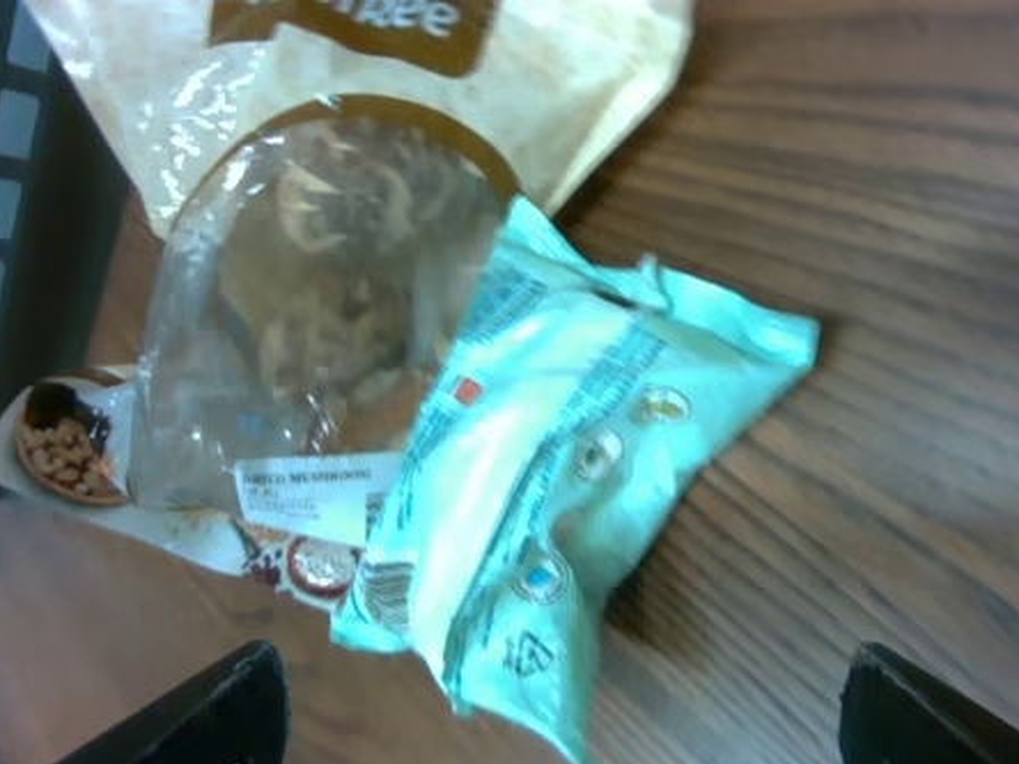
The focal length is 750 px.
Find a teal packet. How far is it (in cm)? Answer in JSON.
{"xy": [616, 368], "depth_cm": 15.4}
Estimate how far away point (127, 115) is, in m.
0.17
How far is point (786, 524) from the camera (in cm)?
17.1
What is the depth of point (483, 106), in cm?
16.8
